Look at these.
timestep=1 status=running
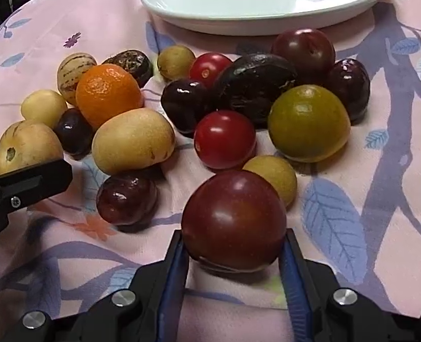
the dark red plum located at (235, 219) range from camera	10cm.
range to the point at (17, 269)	14cm.
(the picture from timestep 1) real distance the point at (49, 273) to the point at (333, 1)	30cm.
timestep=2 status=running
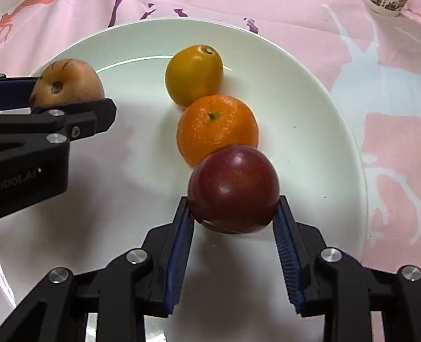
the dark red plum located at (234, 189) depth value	10cm.
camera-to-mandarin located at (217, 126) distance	14cm.
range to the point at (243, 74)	17cm.
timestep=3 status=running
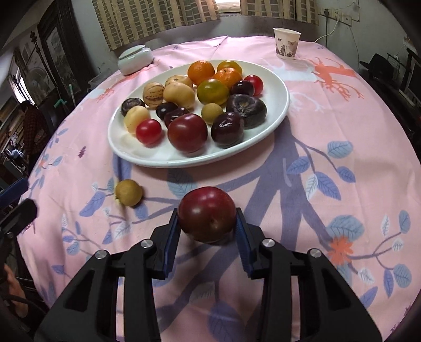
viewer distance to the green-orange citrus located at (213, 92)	19cm.
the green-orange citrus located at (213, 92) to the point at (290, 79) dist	17cm.
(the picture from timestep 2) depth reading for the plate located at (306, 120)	15cm.
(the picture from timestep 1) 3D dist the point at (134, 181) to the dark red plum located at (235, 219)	7cm.
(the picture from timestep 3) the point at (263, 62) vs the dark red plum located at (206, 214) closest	The dark red plum located at (206, 214).
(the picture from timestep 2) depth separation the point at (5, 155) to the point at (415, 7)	16cm.
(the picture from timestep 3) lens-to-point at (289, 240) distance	11cm.
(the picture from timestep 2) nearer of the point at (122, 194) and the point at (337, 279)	The point at (337, 279).
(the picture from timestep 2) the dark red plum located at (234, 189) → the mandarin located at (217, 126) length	5cm.
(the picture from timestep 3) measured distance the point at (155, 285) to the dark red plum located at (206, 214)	8cm.
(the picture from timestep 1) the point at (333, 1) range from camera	24cm.
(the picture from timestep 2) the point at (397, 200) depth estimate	14cm.
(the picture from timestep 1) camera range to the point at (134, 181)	15cm.
